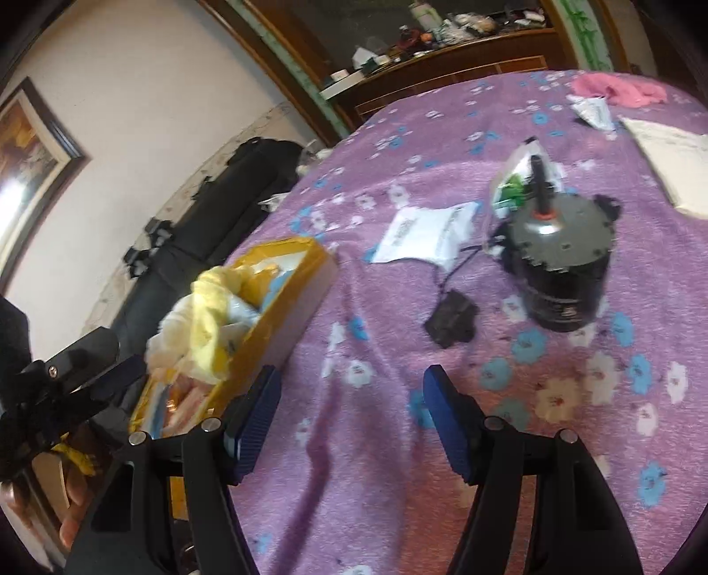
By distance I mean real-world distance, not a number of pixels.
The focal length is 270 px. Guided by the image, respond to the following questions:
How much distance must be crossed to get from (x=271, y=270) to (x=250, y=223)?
3.423 feet

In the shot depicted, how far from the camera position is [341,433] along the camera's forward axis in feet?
0.521

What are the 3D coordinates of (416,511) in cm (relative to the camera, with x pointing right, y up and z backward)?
(3.3, -10.8, -10.4)

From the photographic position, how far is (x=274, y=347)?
0.216 meters

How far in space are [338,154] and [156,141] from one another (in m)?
1.293

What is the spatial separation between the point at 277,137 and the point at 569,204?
6.113 feet

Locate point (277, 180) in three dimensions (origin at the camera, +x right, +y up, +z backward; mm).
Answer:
(-397, 621, -1309)

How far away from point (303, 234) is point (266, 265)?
0.071 meters

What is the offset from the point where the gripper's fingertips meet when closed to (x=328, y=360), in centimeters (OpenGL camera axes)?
(-1.9, -1.1, -7.3)

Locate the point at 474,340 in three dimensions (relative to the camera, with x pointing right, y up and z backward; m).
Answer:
(0.072, -0.025, -0.148)

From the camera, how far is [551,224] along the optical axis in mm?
101

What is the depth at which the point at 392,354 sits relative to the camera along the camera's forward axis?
17.3 cm

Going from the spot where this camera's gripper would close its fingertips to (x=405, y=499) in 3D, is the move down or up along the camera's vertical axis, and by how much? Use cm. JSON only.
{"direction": "down", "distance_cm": 6.8}

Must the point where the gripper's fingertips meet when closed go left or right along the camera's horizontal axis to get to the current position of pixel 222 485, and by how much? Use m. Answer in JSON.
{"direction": "left", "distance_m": 0.033}

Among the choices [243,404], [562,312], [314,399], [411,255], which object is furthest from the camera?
[411,255]

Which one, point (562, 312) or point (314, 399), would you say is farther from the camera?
point (314, 399)

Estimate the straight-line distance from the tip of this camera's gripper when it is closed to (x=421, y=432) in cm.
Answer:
5.2

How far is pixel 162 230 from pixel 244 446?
1.362m

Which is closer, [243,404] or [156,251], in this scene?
[243,404]

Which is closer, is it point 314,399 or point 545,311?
point 545,311

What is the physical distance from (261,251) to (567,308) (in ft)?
1.042

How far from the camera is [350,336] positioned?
20.3 centimetres

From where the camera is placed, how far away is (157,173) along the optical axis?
1.079 metres

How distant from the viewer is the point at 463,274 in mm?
182

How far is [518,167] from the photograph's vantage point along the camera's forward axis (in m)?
0.133

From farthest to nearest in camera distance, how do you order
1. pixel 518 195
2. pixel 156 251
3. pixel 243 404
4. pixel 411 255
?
pixel 156 251 → pixel 411 255 → pixel 518 195 → pixel 243 404

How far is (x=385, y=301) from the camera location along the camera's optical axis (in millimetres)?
208
